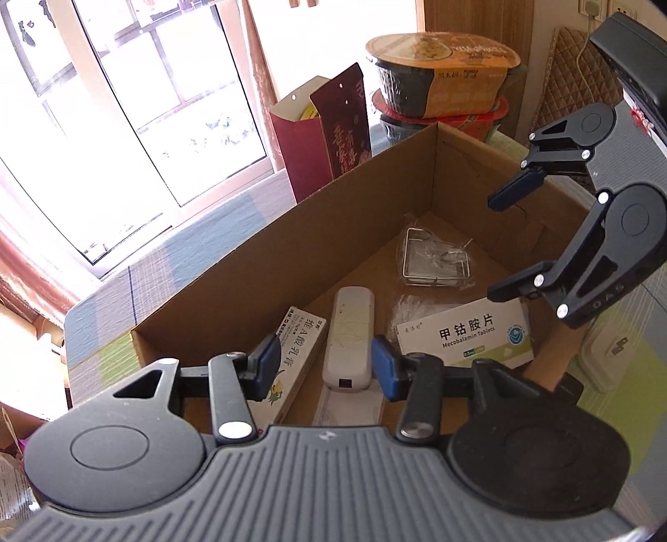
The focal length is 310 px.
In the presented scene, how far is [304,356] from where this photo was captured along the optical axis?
26.6 centimetres

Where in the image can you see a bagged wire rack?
[435,258]

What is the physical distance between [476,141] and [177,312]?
29.3 centimetres

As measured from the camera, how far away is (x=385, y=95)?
34.7 cm

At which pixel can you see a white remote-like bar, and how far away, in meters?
(350,337), 0.261 meters

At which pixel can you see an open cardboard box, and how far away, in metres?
(292,246), 0.253 metres

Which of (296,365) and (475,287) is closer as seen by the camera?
(296,365)

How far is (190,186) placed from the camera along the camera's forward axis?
168.7 centimetres

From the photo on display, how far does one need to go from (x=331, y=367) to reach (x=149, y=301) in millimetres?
270

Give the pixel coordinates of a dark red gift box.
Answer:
(325, 133)

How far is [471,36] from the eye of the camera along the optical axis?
311mm

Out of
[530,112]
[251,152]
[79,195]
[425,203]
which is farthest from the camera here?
[251,152]

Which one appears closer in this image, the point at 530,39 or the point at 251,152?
the point at 530,39

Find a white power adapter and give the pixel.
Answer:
[608,350]

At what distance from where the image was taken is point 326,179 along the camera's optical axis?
344mm

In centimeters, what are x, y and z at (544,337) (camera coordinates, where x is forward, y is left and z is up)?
(25.0, -21.7, -7.1)

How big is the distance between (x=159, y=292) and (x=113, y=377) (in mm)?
131

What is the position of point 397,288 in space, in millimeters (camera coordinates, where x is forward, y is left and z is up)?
(316, -72, -22)

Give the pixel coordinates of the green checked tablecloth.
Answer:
[625, 396]

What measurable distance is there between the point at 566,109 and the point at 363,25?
0.581 meters

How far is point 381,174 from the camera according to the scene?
10.58 inches

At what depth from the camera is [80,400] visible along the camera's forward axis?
28.4 centimetres

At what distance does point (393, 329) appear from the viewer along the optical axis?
0.282 m
